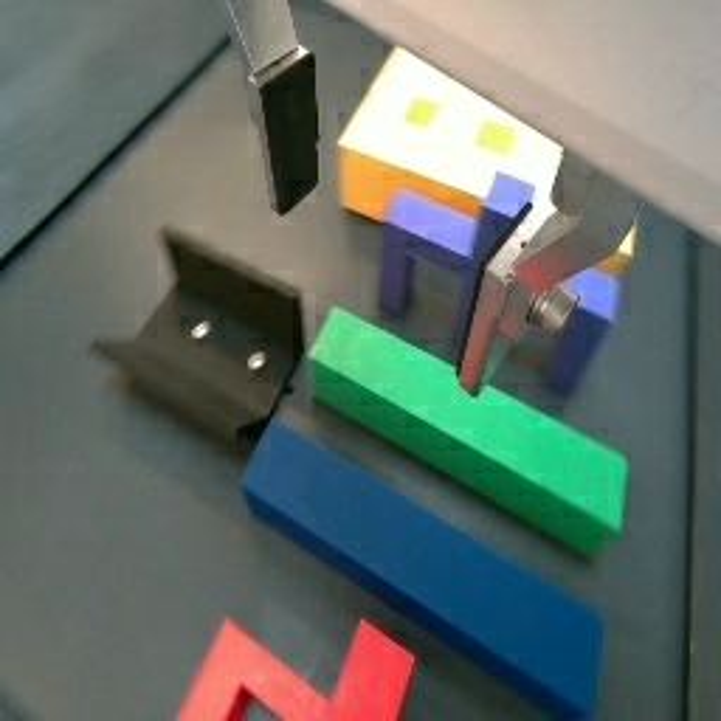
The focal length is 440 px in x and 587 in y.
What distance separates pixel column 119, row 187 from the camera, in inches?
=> I'd estimate 16.6 inches.
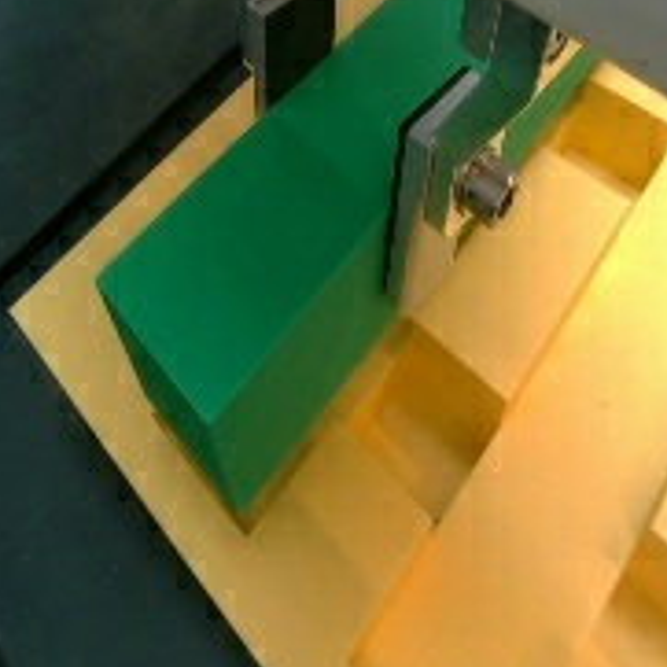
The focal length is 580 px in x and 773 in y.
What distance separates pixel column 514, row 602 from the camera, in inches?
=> I'd estimate 5.7 inches.
